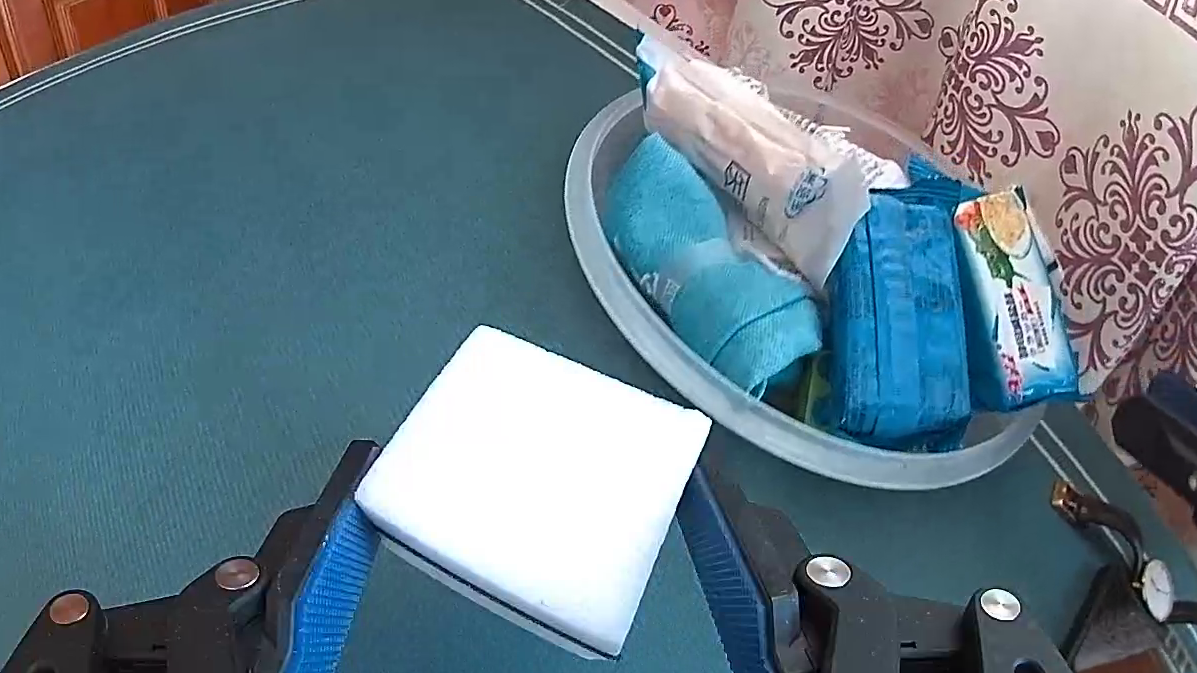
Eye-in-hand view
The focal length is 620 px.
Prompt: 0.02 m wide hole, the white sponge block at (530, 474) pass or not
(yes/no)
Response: no

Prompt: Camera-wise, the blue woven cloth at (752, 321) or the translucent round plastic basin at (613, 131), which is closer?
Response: the blue woven cloth

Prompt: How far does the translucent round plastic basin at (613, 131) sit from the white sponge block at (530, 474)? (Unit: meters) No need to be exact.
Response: 0.19 m

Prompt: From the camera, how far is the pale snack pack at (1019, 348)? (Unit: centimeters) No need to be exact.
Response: 17 cm

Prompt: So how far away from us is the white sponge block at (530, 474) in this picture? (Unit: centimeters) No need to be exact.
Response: 10 cm

